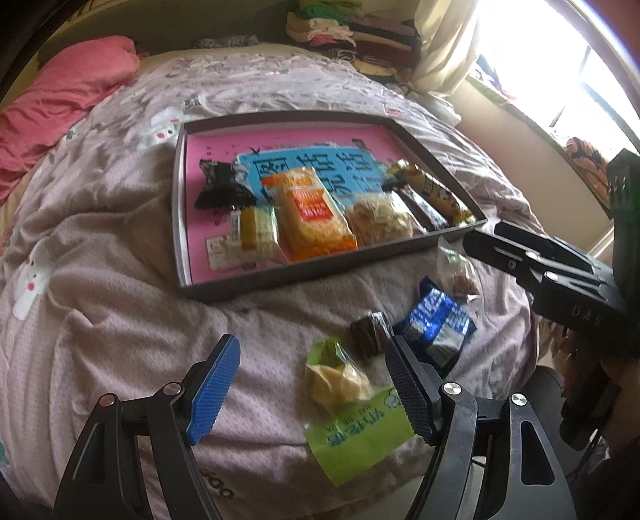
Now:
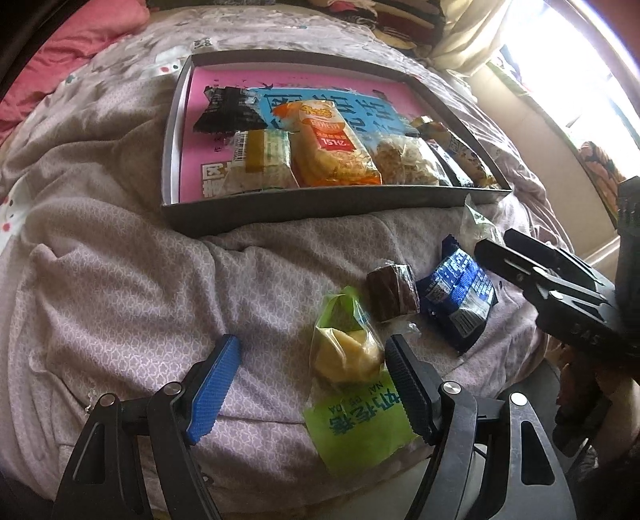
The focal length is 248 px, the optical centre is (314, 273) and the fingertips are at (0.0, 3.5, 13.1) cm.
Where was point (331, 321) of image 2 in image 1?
[320, 361]
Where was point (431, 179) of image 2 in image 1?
[403, 230]
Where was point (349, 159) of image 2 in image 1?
[327, 228]
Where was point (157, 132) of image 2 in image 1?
[163, 209]
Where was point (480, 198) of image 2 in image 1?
[454, 235]
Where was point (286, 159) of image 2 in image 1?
[274, 236]
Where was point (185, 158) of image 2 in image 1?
[190, 234]
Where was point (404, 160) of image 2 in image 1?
[377, 218]
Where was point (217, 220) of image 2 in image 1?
[223, 291]
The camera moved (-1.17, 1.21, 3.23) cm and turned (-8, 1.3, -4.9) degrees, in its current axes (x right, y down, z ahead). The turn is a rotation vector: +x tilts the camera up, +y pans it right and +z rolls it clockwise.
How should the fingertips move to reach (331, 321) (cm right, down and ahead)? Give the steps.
Match in image 1: (320, 361)
Lens distortion: small
Without the rotation = (320, 361) rotated by (8, -1.3, 4.9) degrees = (308, 324)
Parallax in x = 308 − 331 = -23 px
Pixels from centre = 308 − 314 = -6 px
Depth = (focal length × move right − pixels from centre × move ahead) / parallax = (248 × (-1.17) − (-6) × 3.23) / (-23) = (-290.16 − (-19.38)) / (-23) = -270.78 / (-23) = 11.8 cm
Right of the camera = (x − centre x) × depth / focal length = (331 − 314) × 11.8 / 248 = 0.8 cm
Down from the camera = (y − centre y) × depth / focal length = (321 − 273) × 11.8 / 248 = 2.3 cm
From the fingertips = (right, down, depth) − fingertips = (0.8, 2.3, 11.8) − (0.0, 3.5, 13.1) = (0.8, -1.2, -1.3) cm
Between the fingers? maybe
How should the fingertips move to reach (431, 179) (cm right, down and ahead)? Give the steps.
Match in image 1: (403, 230)
Lens distortion: too large to triangulate
Depth by eye ≈ 15.7 cm
Right of the camera ≈ 8.5 cm
Down from the camera ≈ -6.9 cm
From the fingertips = (right, down, depth) − fingertips = (8.5, -6.9, 15.7) − (0.0, 3.5, 13.1) = (8.5, -10.4, 2.6) cm
Between the fingers? no
